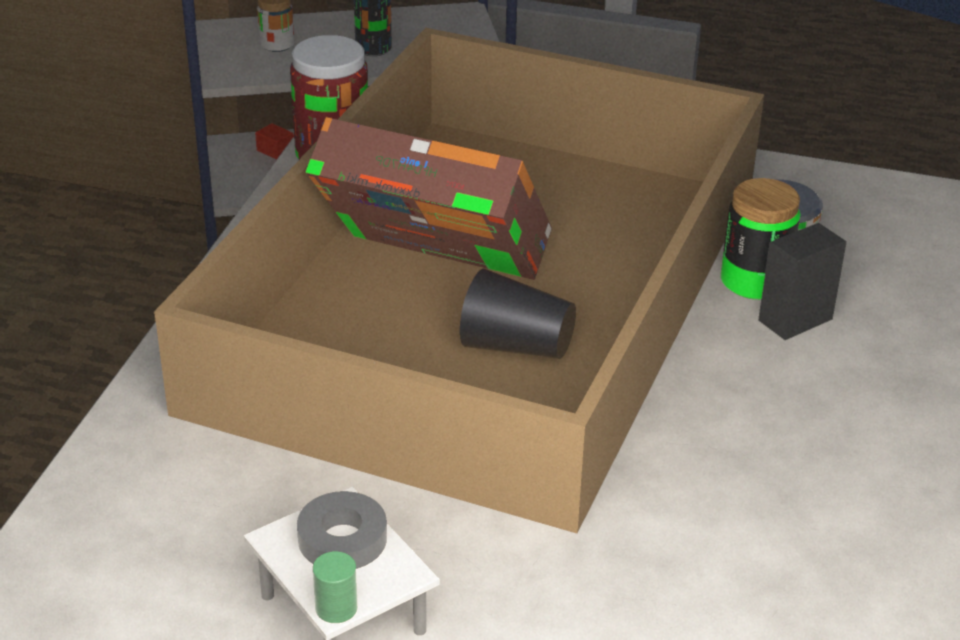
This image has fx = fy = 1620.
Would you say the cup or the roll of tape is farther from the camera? cup
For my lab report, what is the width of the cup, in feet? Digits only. 0.2
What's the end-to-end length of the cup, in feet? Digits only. 0.4
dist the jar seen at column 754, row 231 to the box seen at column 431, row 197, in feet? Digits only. 1.1
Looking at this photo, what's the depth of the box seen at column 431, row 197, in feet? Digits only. 5.1
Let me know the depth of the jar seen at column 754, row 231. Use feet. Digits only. 5.3
